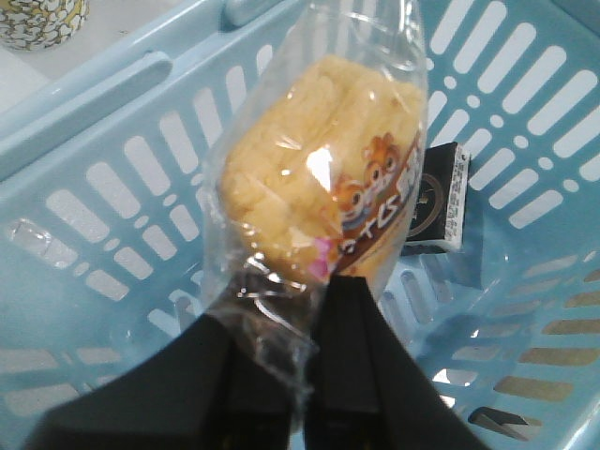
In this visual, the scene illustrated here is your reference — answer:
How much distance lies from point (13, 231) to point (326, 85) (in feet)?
0.462

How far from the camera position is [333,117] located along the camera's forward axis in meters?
0.131

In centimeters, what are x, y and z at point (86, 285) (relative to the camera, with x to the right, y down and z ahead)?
(-11.8, 4.5, 25.5)

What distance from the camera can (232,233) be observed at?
0.111 metres

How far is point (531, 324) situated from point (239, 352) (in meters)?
0.216

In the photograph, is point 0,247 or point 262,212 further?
point 0,247

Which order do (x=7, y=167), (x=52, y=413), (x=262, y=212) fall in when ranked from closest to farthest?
1. (x=52, y=413)
2. (x=262, y=212)
3. (x=7, y=167)

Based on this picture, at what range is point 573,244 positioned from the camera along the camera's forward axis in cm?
28.4

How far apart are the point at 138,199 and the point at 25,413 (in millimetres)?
105

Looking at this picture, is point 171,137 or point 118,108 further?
point 171,137

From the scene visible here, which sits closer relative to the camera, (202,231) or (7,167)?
(7,167)

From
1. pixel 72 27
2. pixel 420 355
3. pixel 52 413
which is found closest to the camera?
pixel 52 413

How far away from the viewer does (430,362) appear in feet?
0.993

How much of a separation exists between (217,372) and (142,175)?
0.548 ft

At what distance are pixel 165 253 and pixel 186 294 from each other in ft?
0.129

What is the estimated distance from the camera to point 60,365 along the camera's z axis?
21.7 cm

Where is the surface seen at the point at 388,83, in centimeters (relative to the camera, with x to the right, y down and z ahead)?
(2.7, -3.7, 14.3)

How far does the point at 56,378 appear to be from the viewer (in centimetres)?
20.7

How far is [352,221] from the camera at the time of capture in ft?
0.417

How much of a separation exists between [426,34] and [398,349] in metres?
0.242

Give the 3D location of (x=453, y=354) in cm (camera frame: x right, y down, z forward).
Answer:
(9.6, 9.5, 29.2)

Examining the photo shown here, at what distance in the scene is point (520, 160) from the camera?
0.955 ft

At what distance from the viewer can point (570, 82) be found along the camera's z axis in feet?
0.773
